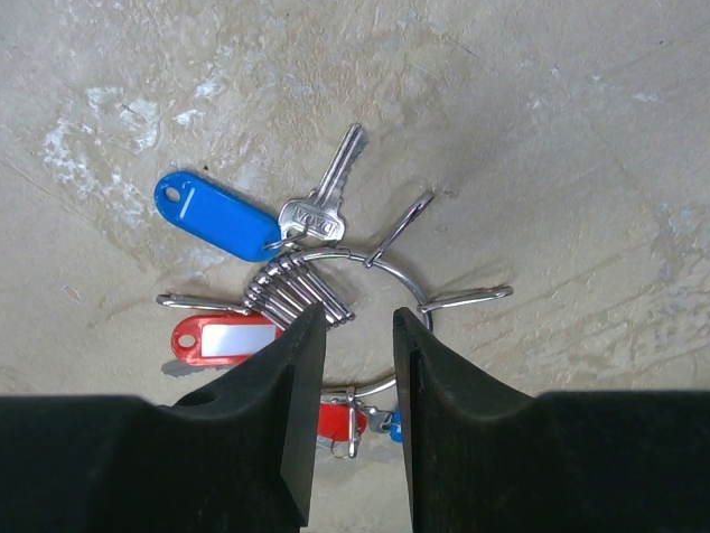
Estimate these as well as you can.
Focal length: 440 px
Question: Locate a blue tag and estimate the distance from the camera (cm).
Answer: (x=215, y=216), 16 centimeters

Question: Which one is closer up, point (x=344, y=479) or point (x=280, y=346)?
Answer: Point (x=280, y=346).

Question: Guess how far point (x=498, y=236) is from the lens. A rough figure will do.
Answer: 17 centimeters.

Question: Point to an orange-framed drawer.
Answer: I don't see the orange-framed drawer anywhere in the frame.

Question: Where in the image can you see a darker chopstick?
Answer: No darker chopstick in view, so I can't say.

Question: Do you have the silver key in sight? Return a boolean.
Answer: True

